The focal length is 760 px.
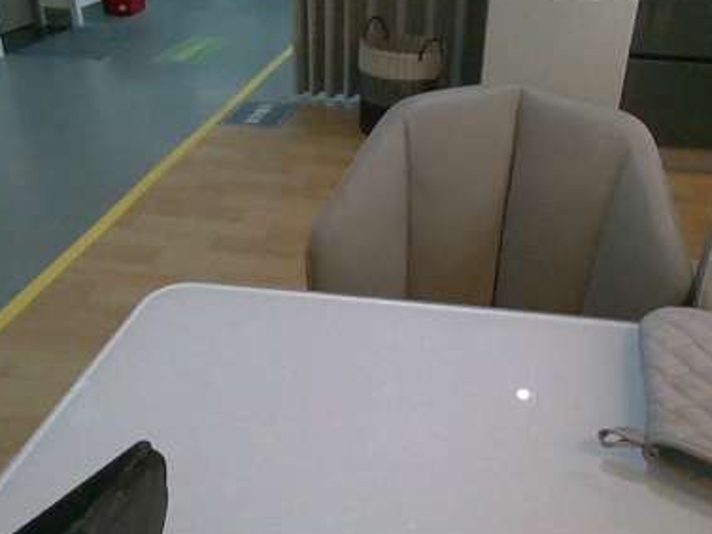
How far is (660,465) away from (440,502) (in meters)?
0.182

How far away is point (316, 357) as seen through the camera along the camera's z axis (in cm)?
74.8

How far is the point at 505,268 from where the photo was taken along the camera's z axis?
1.007 metres

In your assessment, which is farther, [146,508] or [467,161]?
[467,161]

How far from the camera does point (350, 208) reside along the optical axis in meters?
0.925

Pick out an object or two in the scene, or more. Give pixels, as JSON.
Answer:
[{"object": "wicker basket", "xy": [403, 65]}]

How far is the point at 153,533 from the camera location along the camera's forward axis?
9.6 cm

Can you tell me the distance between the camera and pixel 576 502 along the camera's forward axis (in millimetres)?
559

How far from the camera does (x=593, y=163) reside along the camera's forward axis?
3.033 ft

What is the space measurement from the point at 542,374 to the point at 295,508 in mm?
283

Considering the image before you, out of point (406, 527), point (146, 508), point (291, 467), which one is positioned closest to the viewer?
point (146, 508)

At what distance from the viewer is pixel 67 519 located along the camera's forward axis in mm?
81

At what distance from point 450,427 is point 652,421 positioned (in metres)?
0.169

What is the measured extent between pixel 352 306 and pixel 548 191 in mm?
307

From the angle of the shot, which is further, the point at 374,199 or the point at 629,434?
the point at 374,199

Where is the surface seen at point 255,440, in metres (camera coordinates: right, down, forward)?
(-0.084, 0.147, 0.634)

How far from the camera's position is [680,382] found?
64.9cm

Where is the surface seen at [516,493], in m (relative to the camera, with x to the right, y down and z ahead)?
(0.125, 0.176, 0.569)
